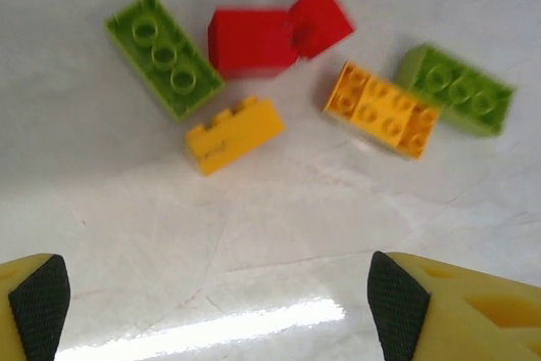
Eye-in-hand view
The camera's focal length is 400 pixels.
Which direction, left or right, in the camera's frame, would you tell someone to slide the loose legos so it sits level with the gripper side to side? Answer: left
To push the long green brick at [164, 70] toward the loose legos, should I put my hand on the right or left side of the long green brick at [164, 70], as seen from the camera? Answer: left
After flipping this image so left swaps with right, is the long green brick at [164, 70] on the left or right? Answer: right
